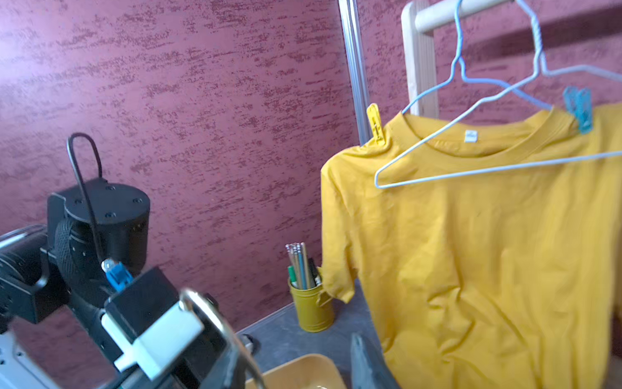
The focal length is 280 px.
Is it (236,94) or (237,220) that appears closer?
(236,94)

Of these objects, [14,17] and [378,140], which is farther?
[14,17]

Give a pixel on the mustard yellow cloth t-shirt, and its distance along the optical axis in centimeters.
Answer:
(486, 253), 44.4 centimeters

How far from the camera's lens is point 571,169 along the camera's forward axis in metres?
0.386

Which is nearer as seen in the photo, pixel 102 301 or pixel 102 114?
pixel 102 301

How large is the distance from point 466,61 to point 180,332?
0.619 m

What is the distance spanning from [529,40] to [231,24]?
57.8 cm

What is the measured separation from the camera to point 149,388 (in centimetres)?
18.3

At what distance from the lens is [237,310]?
0.786m

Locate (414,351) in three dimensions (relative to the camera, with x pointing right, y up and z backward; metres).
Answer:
(0.186, -0.263, -0.521)

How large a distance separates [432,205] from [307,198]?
0.439 m

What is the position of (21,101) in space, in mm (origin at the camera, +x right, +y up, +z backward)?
(-548, 163, -501)

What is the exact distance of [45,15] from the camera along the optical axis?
49.6cm

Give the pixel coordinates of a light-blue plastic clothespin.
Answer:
(580, 106)

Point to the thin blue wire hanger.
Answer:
(459, 49)

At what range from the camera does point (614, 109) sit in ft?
1.181

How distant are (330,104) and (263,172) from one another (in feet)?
0.873

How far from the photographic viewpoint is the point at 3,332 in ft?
1.180

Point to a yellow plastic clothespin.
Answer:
(374, 122)

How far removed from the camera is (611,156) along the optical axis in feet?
1.196

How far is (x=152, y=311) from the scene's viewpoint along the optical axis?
0.471 feet
